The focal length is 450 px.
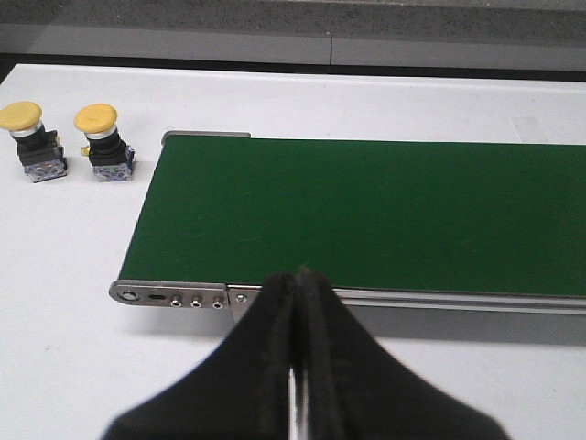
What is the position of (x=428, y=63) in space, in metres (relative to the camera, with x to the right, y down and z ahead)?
(0.171, -0.172, 0.573)

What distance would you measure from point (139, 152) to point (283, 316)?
0.442 m

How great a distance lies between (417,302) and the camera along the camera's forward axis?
0.309 m

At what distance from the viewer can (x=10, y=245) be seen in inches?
16.08

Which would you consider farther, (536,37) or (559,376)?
(536,37)

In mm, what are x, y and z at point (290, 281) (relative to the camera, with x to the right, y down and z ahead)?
(-1, 19, 105)

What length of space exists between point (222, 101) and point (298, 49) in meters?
0.116

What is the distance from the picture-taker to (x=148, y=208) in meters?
0.351

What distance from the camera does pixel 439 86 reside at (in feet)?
1.869

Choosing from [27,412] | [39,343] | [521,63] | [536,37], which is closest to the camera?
[27,412]

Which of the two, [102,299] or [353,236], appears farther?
[102,299]

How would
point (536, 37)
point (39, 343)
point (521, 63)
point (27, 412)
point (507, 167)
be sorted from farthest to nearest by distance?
point (521, 63), point (536, 37), point (507, 167), point (39, 343), point (27, 412)

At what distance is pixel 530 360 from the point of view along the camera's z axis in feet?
1.123

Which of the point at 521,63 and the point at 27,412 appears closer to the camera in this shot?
the point at 27,412

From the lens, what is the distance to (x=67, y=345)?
13.72 inches

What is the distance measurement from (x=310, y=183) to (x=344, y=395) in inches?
12.19

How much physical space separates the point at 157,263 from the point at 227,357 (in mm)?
260

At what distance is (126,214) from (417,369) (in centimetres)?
29.3

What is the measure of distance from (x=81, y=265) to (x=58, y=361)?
0.280 feet

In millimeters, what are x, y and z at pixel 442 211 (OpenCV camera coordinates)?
(115, 9, 349)

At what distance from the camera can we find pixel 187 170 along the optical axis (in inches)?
14.85

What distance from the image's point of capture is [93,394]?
32.5 centimetres

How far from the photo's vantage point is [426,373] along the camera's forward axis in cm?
33.6
